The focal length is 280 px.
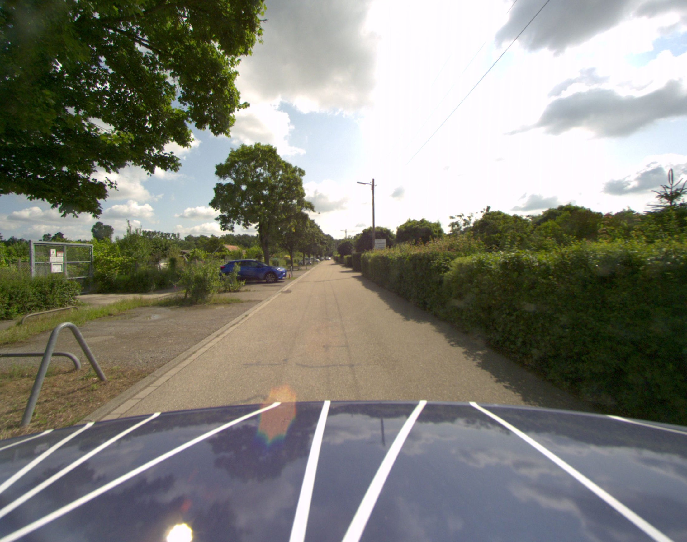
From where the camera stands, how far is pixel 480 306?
5.39m

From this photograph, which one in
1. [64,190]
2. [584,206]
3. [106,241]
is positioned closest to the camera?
[64,190]

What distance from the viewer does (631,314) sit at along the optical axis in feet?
9.18

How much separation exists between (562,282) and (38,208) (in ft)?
22.5

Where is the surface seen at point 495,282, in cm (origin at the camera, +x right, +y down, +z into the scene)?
(256, 19, 500)

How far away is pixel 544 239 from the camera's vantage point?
53.7ft

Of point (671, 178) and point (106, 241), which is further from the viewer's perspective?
point (106, 241)

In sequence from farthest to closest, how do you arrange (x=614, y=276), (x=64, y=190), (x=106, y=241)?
1. (x=106, y=241)
2. (x=64, y=190)
3. (x=614, y=276)

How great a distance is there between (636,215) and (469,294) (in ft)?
93.8

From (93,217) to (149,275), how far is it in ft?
38.4

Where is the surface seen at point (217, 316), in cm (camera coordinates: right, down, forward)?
(-380, 137, 838)

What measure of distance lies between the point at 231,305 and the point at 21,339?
16.8 feet

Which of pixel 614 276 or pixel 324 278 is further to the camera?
pixel 324 278

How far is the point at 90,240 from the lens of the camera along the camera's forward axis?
18817 millimetres

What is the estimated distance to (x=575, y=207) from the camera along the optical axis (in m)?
24.0

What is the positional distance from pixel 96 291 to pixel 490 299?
1621cm

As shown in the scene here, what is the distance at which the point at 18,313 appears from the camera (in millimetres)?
7807

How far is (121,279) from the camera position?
602 inches

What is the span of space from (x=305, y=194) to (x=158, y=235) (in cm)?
2387

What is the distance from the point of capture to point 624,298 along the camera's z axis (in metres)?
2.91

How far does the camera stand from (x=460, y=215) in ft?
57.9

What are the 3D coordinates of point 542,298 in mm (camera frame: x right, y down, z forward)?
(2573, 358, 3872)

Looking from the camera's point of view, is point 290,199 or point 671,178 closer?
point 671,178
